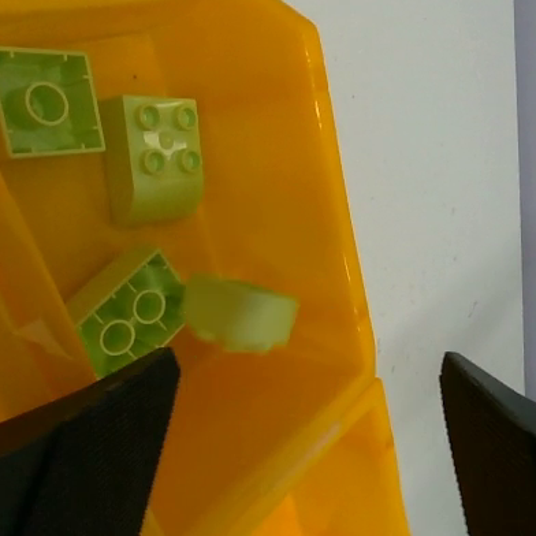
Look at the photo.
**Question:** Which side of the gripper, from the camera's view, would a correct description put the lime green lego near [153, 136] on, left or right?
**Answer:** left

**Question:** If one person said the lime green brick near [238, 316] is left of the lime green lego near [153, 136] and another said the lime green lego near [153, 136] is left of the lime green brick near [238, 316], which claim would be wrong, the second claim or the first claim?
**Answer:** the first claim

